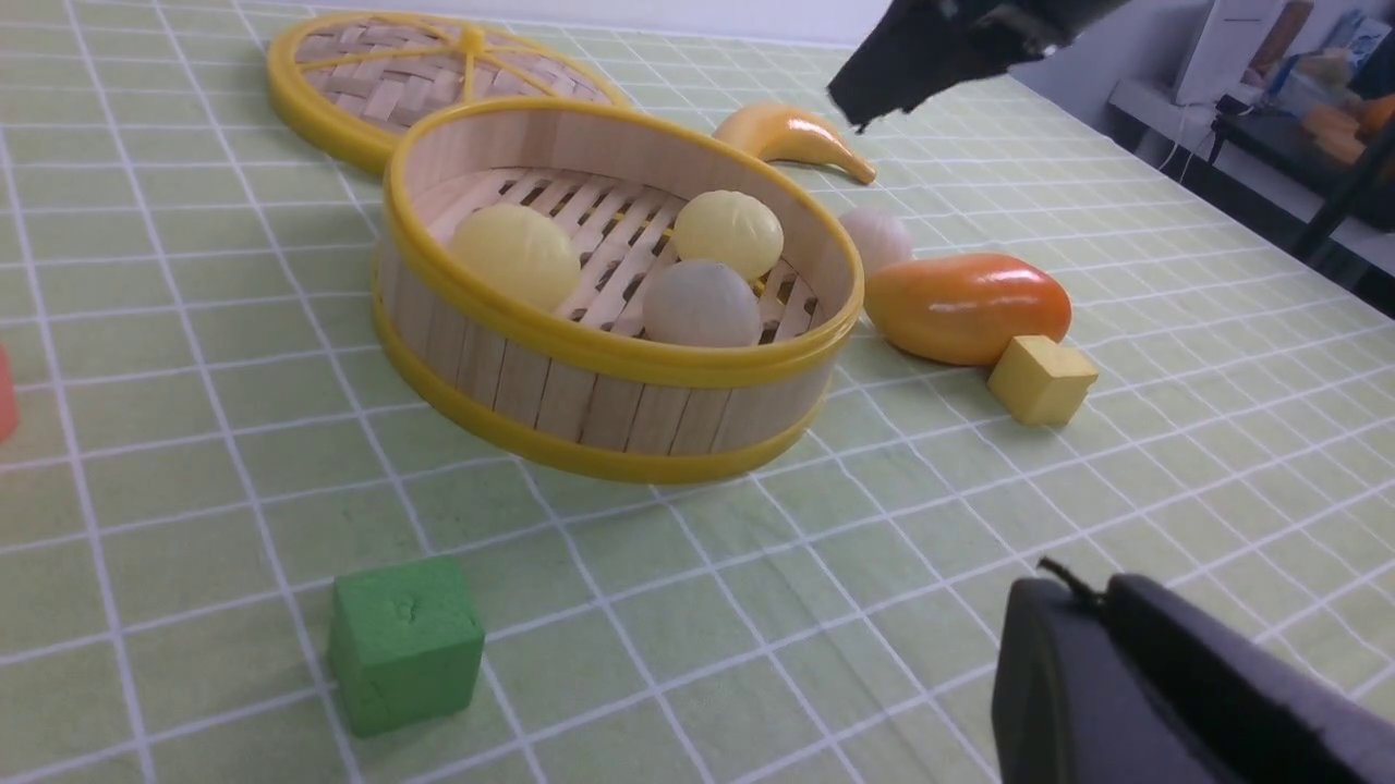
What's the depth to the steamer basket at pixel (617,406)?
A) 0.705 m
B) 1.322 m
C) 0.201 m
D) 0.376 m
D
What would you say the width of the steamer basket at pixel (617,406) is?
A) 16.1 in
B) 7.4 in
B
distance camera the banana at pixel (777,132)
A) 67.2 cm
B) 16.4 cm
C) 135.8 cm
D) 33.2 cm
A
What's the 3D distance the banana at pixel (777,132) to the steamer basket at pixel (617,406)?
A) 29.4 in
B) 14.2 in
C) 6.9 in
B
